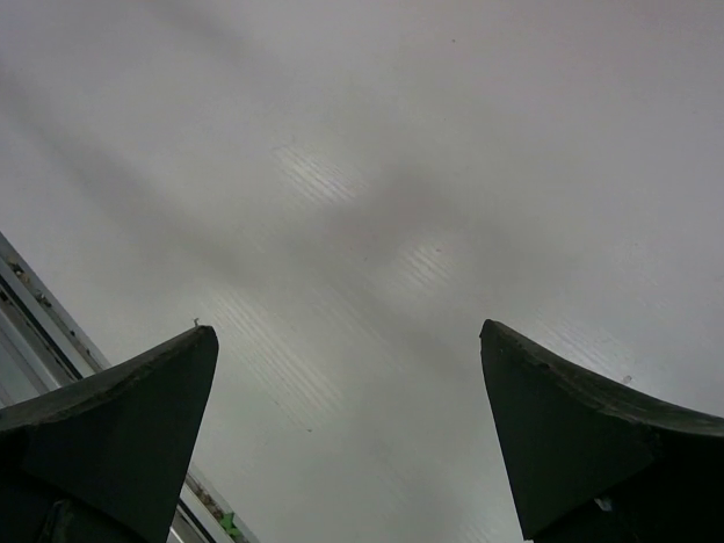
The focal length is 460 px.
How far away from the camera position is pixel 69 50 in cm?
41.9

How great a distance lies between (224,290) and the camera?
1.115 ft

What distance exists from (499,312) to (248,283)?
17.7 cm

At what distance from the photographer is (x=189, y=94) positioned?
379 millimetres

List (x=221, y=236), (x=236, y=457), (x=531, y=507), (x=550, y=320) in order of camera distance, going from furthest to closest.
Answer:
(x=221, y=236) > (x=236, y=457) > (x=550, y=320) > (x=531, y=507)

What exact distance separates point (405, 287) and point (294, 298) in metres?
0.08

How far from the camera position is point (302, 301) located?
1.065 feet

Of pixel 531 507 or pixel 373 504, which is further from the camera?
pixel 373 504

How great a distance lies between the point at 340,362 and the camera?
31.1 cm

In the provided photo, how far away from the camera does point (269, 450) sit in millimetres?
311

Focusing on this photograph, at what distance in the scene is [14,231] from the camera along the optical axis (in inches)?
15.59

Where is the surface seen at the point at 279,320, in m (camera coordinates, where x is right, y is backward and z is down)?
(-0.059, -0.326, 0.035)

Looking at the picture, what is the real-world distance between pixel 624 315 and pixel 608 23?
0.652 ft

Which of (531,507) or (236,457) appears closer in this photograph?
(531,507)

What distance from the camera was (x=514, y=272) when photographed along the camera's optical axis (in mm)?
296

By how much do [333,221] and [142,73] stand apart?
22.7cm

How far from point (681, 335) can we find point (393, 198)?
0.645 ft

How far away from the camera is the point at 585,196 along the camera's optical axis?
0.964 ft

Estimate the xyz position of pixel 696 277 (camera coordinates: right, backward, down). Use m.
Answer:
(0.200, -0.271, 0.004)

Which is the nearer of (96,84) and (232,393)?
(232,393)

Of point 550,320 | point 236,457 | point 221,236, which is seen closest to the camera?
point 550,320

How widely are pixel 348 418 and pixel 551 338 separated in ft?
0.46

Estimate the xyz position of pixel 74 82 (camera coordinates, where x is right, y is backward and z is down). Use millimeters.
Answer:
(-259, -411, -170)
